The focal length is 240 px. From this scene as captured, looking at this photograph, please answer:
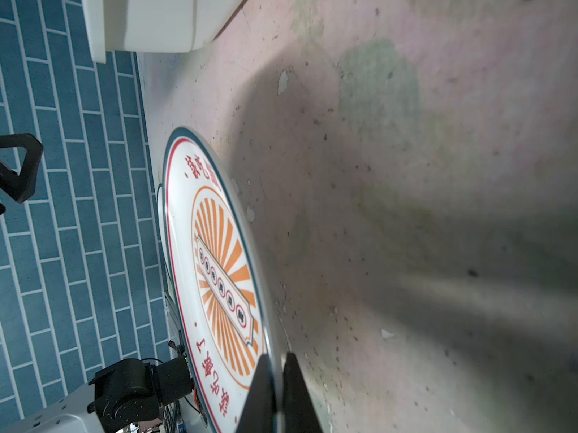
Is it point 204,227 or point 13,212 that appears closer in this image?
point 204,227

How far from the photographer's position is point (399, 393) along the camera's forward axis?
107 millimetres

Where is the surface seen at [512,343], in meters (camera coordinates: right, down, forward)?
(0.065, 0.035, 0.075)

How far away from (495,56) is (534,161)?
1.13 inches

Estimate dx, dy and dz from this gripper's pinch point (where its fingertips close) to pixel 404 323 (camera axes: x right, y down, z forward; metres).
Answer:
(0.053, -0.012, 0.008)

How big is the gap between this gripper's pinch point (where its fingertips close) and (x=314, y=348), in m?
0.065

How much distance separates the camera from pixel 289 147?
0.146 m

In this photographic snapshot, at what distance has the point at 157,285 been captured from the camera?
2.139 feet

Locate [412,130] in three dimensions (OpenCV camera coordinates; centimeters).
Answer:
(4.4, -2.9, 9.1)

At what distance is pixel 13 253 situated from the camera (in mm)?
469

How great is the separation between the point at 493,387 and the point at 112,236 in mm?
715

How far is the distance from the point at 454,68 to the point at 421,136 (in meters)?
0.020

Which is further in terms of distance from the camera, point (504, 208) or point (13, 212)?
point (13, 212)

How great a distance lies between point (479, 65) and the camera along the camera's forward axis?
7.5 cm

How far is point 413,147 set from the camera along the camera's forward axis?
3.62 inches

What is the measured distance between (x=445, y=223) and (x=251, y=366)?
113mm

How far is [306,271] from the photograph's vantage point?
0.485 feet

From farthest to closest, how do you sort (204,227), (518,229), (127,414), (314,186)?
(127,414)
(204,227)
(314,186)
(518,229)

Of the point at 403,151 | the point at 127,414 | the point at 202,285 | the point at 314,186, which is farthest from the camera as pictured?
the point at 127,414

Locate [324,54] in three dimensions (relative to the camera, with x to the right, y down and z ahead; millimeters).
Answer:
(16, -71, 118)

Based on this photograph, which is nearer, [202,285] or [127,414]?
[202,285]

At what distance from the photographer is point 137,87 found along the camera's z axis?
1.966 ft

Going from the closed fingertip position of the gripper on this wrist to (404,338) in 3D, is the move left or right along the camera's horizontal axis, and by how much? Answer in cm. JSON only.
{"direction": "right", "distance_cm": 5.3}

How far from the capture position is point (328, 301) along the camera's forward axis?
0.443 ft

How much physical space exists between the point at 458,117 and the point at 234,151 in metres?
0.161

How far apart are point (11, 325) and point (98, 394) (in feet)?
1.149

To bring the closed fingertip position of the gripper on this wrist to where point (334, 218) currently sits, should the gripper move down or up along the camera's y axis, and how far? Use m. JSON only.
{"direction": "up", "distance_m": 0.052}
